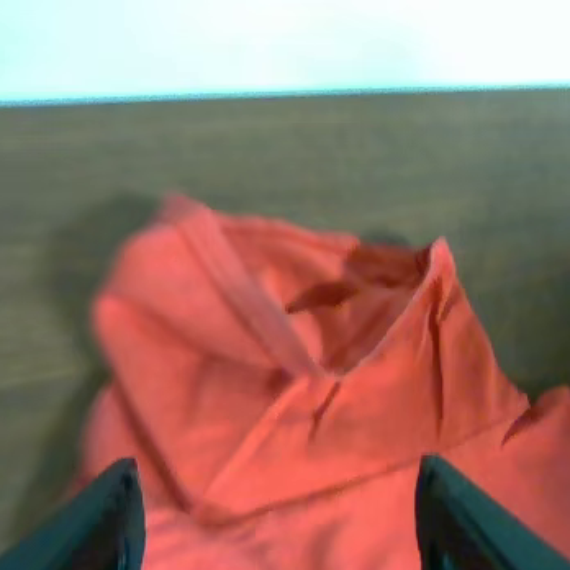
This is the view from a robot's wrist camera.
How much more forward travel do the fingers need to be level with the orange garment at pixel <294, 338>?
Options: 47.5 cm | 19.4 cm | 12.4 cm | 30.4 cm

12.4 cm

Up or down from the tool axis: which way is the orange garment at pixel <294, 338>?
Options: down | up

down

